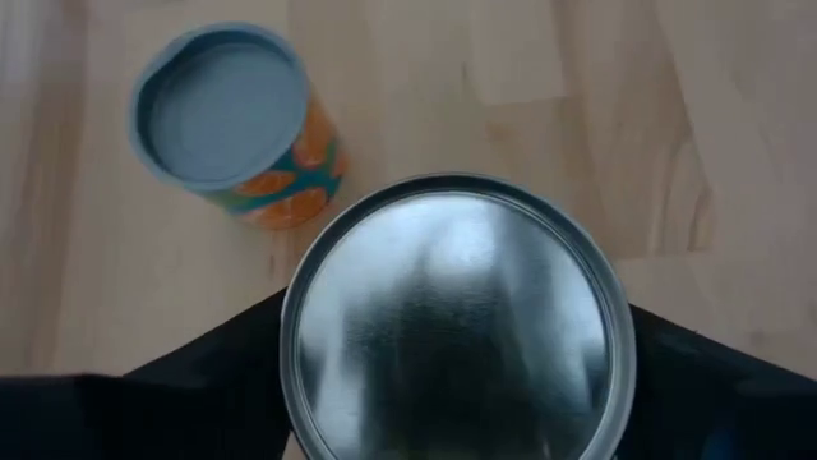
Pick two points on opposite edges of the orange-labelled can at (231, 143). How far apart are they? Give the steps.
Real size ~ 6.0 cm
Opposite edges: (198, 194), (293, 52)
Apparent size = sqrt((293 - 198)**2 + (194 - 52)**2) = 171 px
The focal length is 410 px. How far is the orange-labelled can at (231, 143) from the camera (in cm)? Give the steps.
Depth = focal length * real size / apparent size = 410 * 6.0 / 171 = 14.4 cm
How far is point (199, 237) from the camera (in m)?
0.195
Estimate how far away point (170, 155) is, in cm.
14.7
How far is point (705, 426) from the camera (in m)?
0.063
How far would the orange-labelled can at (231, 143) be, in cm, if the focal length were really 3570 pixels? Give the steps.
Depth = focal length * real size / apparent size = 3570 * 6.0 / 171 = 125.3 cm
